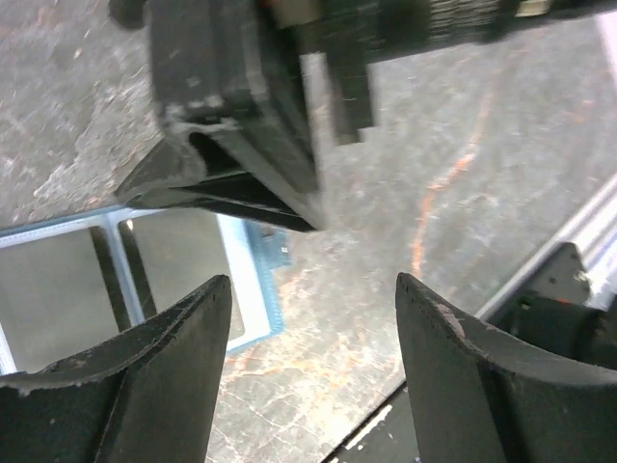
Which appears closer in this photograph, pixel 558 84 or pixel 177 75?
pixel 177 75

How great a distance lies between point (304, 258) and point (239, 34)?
0.22 meters

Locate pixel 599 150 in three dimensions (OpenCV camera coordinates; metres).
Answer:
(0.312, -0.086, 0.437)

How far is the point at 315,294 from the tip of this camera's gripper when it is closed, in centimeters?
14.3

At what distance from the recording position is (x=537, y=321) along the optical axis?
348 millimetres

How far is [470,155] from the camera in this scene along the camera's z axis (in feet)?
1.15

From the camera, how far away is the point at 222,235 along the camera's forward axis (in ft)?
0.81

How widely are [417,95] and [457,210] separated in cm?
9.9

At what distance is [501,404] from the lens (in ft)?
0.21

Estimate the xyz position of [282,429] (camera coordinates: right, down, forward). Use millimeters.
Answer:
(-17, 135, 282)

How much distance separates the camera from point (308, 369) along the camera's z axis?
28.9 cm

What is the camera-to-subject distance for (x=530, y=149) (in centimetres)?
38.6

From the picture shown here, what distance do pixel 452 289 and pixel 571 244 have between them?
0.16 meters

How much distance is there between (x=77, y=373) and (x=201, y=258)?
174mm

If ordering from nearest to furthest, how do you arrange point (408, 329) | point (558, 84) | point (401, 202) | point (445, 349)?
point (445, 349)
point (408, 329)
point (401, 202)
point (558, 84)

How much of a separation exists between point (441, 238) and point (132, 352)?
0.29 meters

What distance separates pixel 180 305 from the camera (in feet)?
0.37

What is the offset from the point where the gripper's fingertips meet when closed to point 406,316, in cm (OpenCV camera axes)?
(3.0, 0.8, -1.9)

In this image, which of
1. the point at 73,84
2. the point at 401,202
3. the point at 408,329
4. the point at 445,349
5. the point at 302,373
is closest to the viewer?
the point at 445,349

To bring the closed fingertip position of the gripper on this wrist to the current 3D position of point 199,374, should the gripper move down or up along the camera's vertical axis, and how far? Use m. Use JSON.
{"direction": "down", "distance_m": 0.018}

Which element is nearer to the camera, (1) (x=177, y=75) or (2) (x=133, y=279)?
(1) (x=177, y=75)

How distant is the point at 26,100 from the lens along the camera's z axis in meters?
0.21

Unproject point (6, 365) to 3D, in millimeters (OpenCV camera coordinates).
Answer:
(-145, 64, 201)

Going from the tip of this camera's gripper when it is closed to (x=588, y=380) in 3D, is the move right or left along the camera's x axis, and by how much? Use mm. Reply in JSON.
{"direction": "right", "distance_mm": 37}

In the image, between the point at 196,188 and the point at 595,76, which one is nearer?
the point at 196,188

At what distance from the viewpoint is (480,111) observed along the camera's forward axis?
0.35 metres

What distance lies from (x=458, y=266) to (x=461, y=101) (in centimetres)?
13.8
